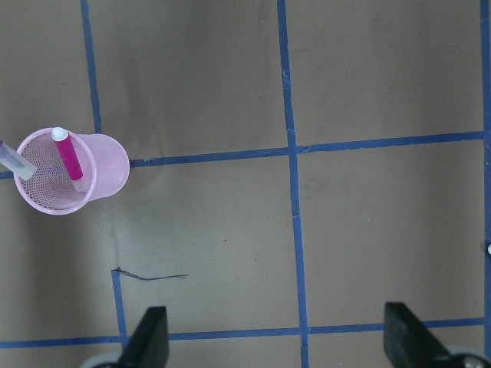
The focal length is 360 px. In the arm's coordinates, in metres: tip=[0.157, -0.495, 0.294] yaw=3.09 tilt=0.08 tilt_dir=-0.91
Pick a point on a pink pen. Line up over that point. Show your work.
Pink pen: at (60, 136)
Where the gripper would land: (270, 217)
Offset right in the image ≈ -0.204 m
Offset up in the image ≈ 0.101 m
Image right, in the arm's axes = (cos(yaw), sin(yaw)) = (cos(3.09), sin(3.09)) = (-0.999, 0.052)
Image up, in the arm's axes = (-sin(yaw), cos(yaw)) = (-0.052, -0.999)
Move = offset right × image right + offset up × image up = -0.204 × (-0.999, 0.052) + 0.101 × (-0.052, -0.999) = (0.199, -0.112) m
Target = tip + move = (0.157, -0.495) + (0.199, -0.112) = (0.356, -0.607) m
Distance to move = √(0.199² + (-0.112)²) = 0.228 m
Lined up already (within 0.02 m)? 0.228 ≥ 0.02, so no
